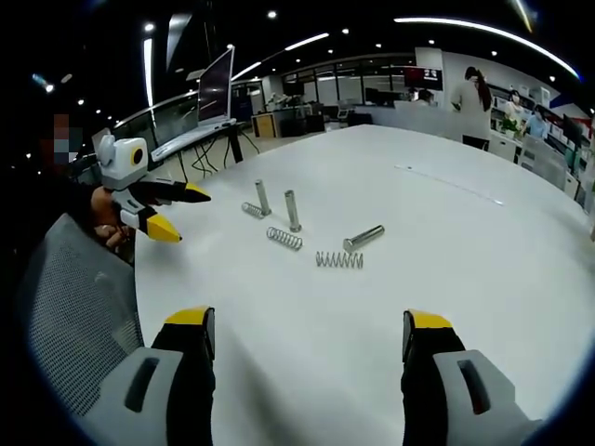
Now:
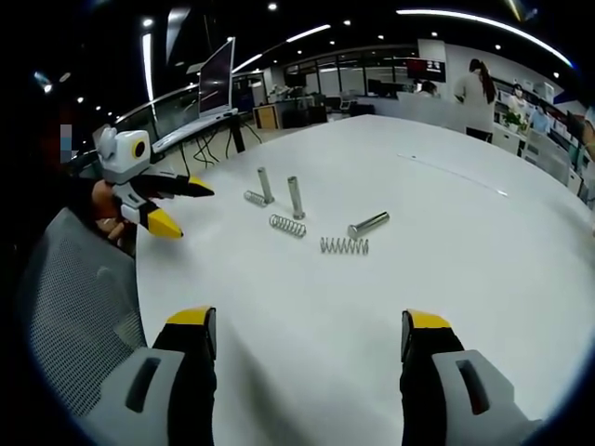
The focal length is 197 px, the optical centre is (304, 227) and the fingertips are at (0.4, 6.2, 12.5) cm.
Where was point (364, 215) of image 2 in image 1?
[360, 228]
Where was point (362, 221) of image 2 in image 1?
[357, 235]
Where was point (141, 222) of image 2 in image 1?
[140, 227]
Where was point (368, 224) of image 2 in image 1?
[363, 237]
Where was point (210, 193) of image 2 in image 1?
[207, 199]
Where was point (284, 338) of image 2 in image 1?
[281, 346]
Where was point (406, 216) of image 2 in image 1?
[402, 227]
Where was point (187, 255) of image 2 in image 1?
[185, 264]
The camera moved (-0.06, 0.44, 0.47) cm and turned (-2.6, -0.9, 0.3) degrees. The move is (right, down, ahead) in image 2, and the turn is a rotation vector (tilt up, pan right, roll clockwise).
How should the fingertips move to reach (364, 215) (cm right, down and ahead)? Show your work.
Match in image 1: (360, 228)
Lens distortion: small
Without the rotation = (360, 228) rotated by (2.6, 0.9, -0.3) degrees = (363, 219)
Disparity in y = 219 - 215 = 4 px, too small to triangulate
Depth: about 25.5 cm
Right of the camera: about 8.0 cm
Down from the camera: about -1.6 cm
Offset = (right, down, depth) - fingertips = (8.0, -1.6, 25.5) - (0.4, 6.2, 12.5) = (7.6, -7.8, 13.0) cm
Between the fingers? no
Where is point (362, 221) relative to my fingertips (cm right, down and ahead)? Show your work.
Match in image 1: (357, 235)
Lens distortion: small
Without the rotation = (357, 235) rotated by (2.6, 0.9, -0.3) degrees = (360, 226)
Disparity in y = 226 - 221 = 5 px, too small to triangulate
Depth: about 24.6 cm
Right of the camera: about 7.4 cm
Down from the camera: about -0.7 cm
Offset = (right, down, depth) - fingertips = (7.4, -0.7, 24.6) - (0.4, 6.2, 12.5) = (7.0, -6.9, 12.1) cm
Between the fingers? no
